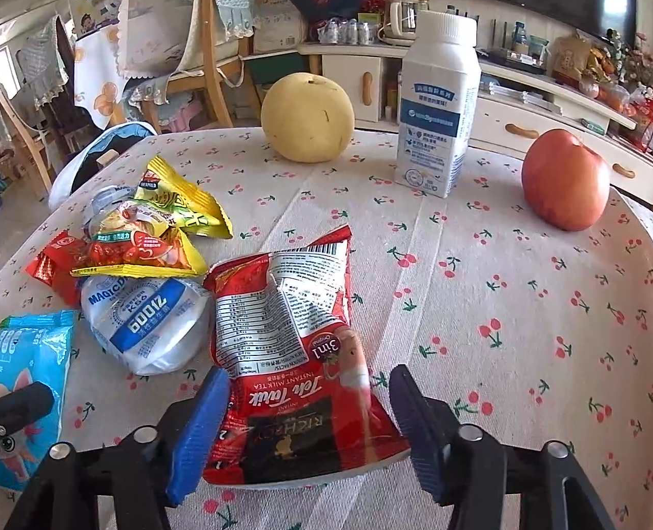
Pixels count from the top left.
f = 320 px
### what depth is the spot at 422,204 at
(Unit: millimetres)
That's 215 mm.

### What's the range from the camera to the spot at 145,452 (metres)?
Roughly 0.057 m.

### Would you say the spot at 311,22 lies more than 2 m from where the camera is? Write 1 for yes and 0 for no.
0

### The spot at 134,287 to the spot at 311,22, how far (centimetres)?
Approximately 143.2 cm.

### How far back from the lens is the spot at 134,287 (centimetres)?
Maybe 14.2 cm.

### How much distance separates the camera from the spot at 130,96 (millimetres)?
I'd say 1073 mm.

